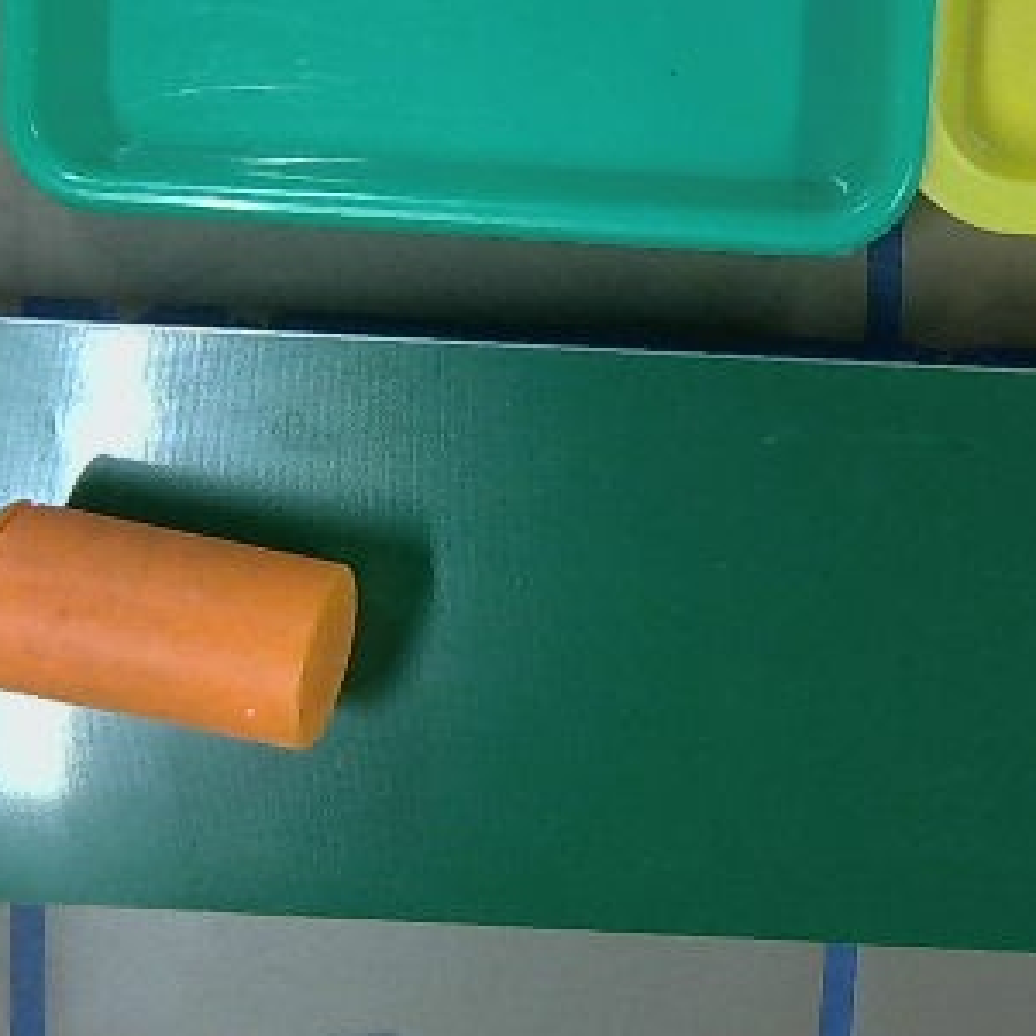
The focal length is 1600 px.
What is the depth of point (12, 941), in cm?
48.4
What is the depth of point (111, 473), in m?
0.406
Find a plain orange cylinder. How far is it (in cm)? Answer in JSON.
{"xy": [84, 607], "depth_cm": 37.7}
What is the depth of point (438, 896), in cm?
41.6
